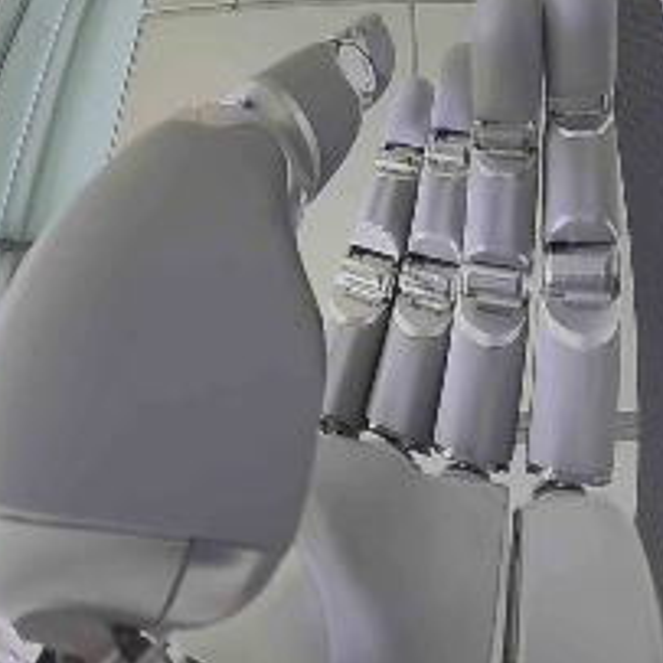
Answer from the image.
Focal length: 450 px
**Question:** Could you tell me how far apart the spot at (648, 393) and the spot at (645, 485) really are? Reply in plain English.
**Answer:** I get 6.6 cm.

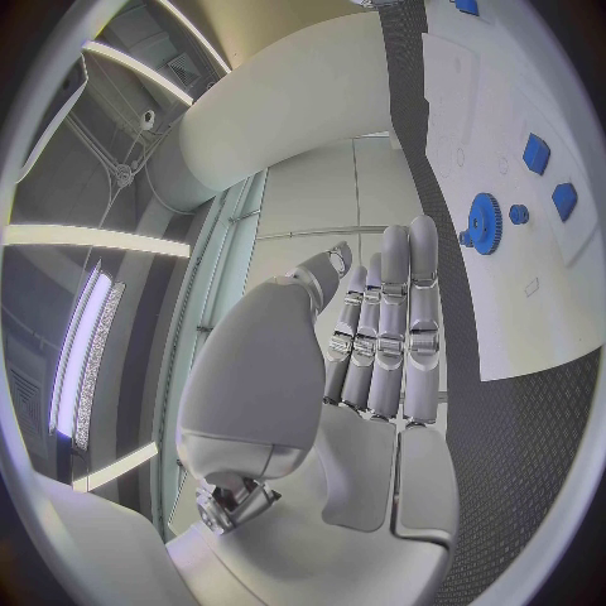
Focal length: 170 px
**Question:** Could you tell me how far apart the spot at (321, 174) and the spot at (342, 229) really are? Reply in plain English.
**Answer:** I get 51.6 cm.

